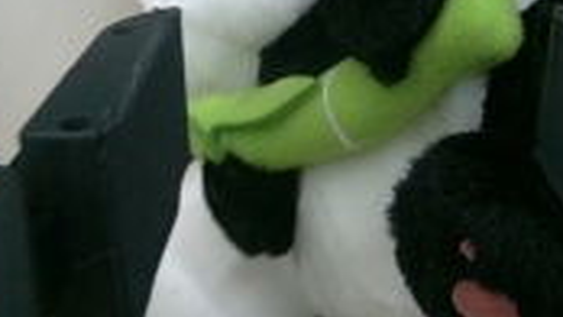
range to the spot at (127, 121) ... 0.09 m.
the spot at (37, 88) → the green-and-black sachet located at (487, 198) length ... Not in view.
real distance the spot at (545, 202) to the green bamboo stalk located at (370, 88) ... 0.05 m.
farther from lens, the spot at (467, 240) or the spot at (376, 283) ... The spot at (376, 283).
